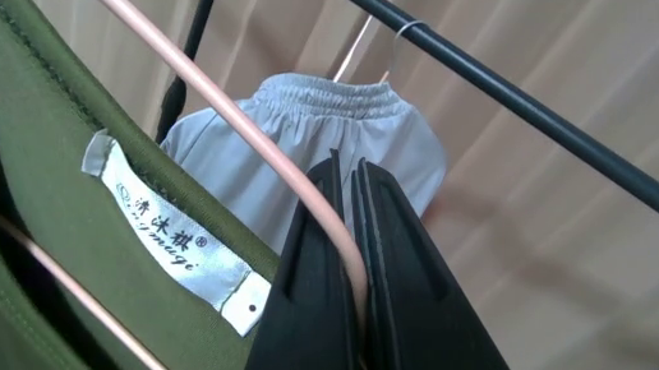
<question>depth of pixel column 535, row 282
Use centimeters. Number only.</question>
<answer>70.7</answer>
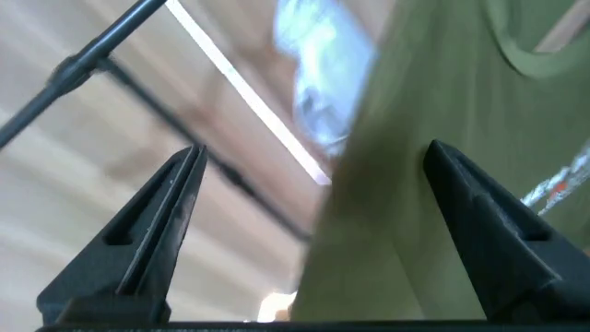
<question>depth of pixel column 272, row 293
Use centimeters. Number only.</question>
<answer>130.8</answer>
